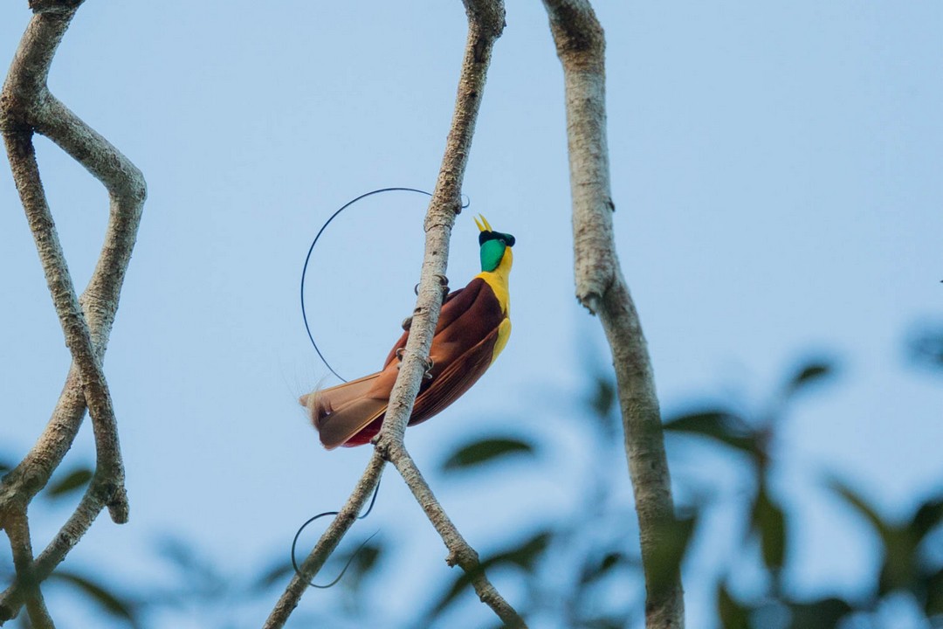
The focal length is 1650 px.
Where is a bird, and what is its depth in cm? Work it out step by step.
Position in the image: (447, 355)
Opposite edges: (325, 447), (513, 260)
Span in the image = sqrt((513 - 325)**2 + (447 - 260)**2) = 265 px
Physical span ~ 23.0 cm
Distance = focal length * physical span / span in the image = 1650 * 23.0 / 265 = 143.2 cm
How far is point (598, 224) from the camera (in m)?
0.751
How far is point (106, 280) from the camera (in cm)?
108.0
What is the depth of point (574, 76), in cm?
82.7
